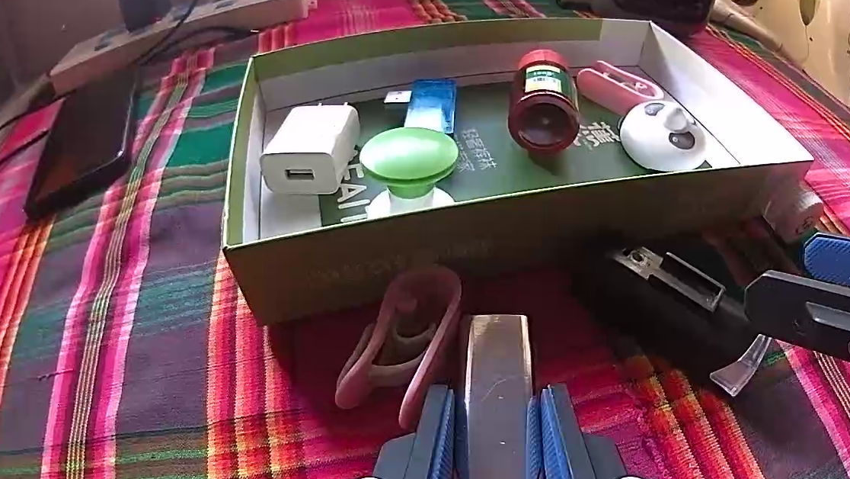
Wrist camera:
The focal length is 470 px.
The green box near (493, 250) is the goal: which vertical direction on screen gets the silver bar there? -> up
in this photo, which way does the white charger have to slide to end up at the green box near (493, 250): right or left? -> right
To get to the silver bar in this view, which way must the white charger slide, left or right? -> right
